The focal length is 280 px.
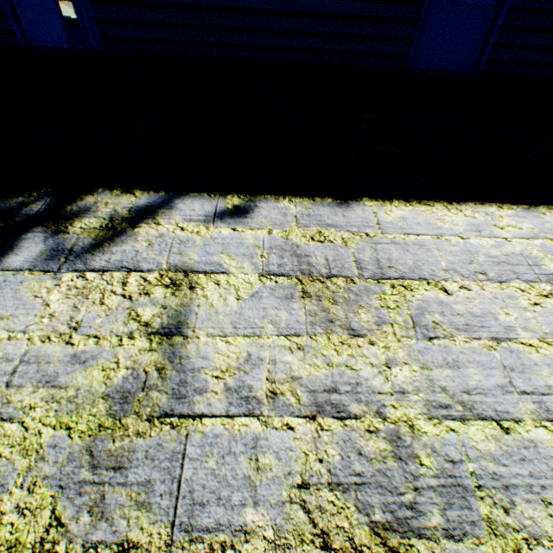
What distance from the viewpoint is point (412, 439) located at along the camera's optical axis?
3.80ft

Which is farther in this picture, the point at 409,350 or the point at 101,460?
the point at 409,350

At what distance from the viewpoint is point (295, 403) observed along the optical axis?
122 cm

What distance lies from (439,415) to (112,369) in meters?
1.48

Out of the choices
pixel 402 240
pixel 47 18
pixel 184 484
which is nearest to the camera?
pixel 184 484

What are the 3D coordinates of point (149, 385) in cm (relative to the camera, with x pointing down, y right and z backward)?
(49, -57, -124)

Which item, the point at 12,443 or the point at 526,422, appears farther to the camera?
the point at 526,422

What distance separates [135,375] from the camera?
49.6 inches

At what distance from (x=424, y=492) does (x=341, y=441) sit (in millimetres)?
340

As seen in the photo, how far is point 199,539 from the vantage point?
3.11ft

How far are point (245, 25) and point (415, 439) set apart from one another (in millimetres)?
4532

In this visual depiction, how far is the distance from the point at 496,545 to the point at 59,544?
150 centimetres

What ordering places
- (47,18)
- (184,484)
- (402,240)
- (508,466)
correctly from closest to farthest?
(184,484) < (508,466) < (402,240) < (47,18)

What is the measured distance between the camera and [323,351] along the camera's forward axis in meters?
1.37

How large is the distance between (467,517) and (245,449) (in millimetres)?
850

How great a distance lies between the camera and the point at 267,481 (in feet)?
3.45

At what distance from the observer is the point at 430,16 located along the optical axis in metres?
8.30

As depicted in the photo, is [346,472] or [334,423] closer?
[346,472]

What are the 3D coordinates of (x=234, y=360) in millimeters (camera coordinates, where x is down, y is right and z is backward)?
(403, -200, -1321)

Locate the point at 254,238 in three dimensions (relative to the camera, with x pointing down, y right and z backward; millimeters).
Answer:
(-245, -144, -1805)

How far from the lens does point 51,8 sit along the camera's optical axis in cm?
635

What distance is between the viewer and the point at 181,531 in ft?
3.14

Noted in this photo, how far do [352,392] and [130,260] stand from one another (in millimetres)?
1424
